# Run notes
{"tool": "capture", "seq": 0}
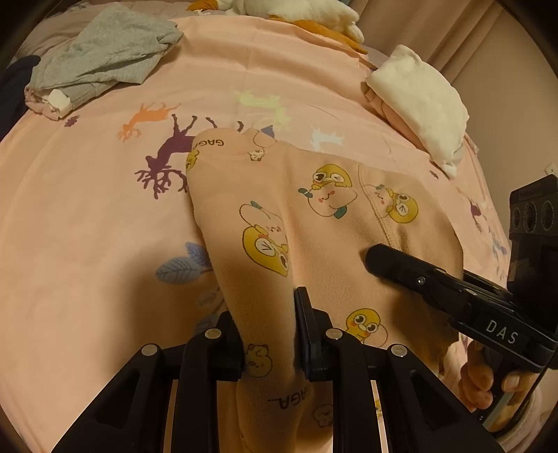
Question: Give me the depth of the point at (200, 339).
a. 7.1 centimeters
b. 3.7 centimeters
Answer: a

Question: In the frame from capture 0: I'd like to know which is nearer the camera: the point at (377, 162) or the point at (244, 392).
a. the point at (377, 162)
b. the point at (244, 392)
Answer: b

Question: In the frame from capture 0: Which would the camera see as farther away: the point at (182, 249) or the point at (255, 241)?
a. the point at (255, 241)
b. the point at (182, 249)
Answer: b

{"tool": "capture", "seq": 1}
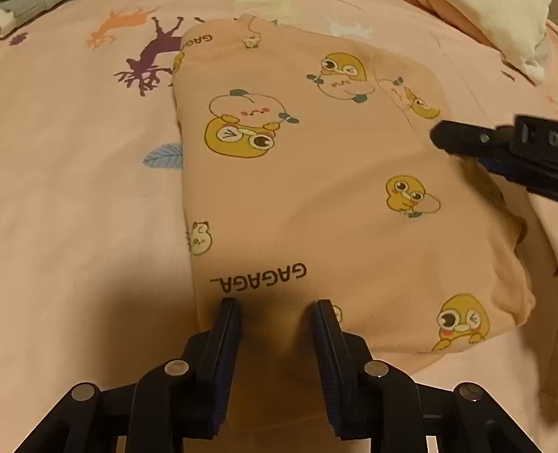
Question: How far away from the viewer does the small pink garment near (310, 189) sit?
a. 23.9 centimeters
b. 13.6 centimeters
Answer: b

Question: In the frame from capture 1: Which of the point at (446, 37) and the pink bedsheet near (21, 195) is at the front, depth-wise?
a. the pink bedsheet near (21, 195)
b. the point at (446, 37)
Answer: a

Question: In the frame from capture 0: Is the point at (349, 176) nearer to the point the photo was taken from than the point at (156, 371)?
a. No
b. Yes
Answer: a

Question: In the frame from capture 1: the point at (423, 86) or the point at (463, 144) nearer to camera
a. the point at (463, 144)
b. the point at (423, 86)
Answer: a

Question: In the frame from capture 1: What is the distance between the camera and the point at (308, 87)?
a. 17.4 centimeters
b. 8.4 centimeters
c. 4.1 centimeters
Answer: a

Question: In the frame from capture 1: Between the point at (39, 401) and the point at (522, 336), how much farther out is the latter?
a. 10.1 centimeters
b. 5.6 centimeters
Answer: b

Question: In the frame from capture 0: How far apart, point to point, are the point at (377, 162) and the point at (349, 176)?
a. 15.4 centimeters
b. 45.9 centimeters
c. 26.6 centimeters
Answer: a

